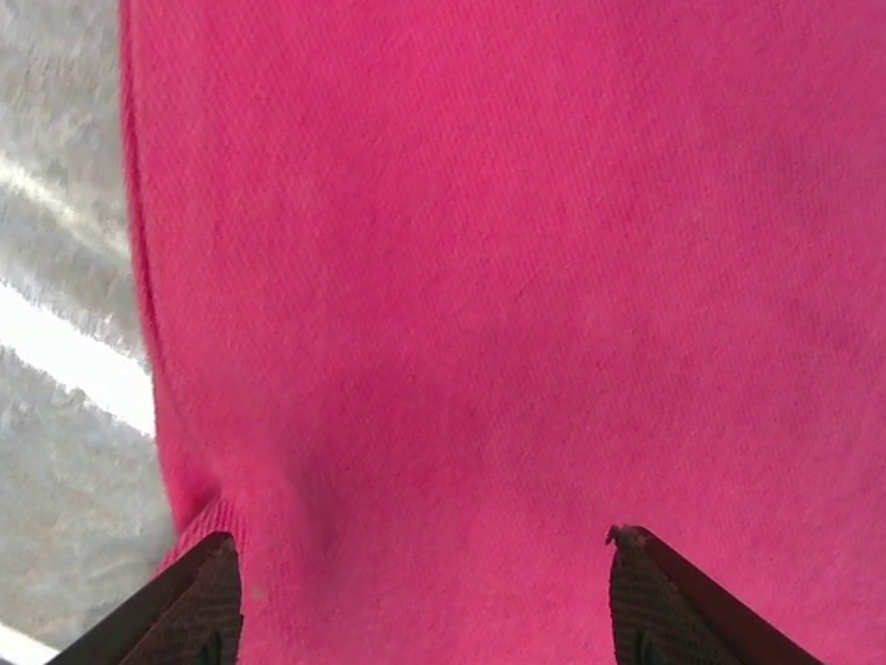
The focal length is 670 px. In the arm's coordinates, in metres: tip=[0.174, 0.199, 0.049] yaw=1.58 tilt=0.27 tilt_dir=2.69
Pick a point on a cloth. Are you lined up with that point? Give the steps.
Cloth: pixel (540, 220)
Going straight down, the gripper lands at: (399, 450)
Gap right in the image: about 0.028 m
Gap up in the image: about 0.046 m
Image right, in the arm's axes = (cos(yaw), sin(yaw)) = (cos(1.58), sin(1.58)) = (-0.009, 1.000)
Image up, in the arm's axes = (-sin(yaw), cos(yaw)) = (-1.000, -0.009)
Move = gap right * image right + gap up * image up = 0.028 * (-0.009, 1.000) + 0.046 * (-1.000, -0.009) = (-0.046, 0.028) m
Target = tip + move = (0.174, 0.199) + (-0.046, 0.028) = (0.128, 0.227) m
Distance to move = sqrt((-0.046)^2 + 0.028^2) = 0.054 m
Lined up (within 0.02 m)? 0.054 >= 0.02, so no
